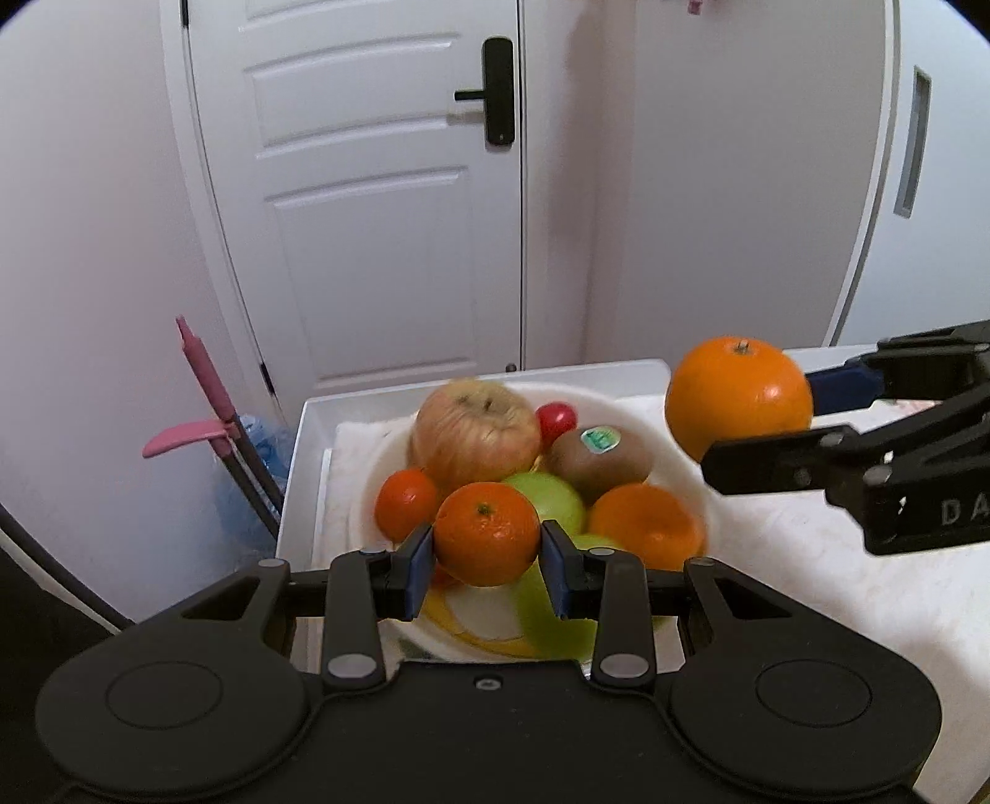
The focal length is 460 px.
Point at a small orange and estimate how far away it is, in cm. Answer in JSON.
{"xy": [486, 529], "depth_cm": 13.3}
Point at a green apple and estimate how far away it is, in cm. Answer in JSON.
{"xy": [551, 495], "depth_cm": 21.6}
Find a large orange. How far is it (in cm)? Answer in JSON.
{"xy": [734, 386], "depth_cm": 13.2}
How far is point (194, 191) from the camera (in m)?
0.840
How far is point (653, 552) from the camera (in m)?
0.194
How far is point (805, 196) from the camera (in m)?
0.410
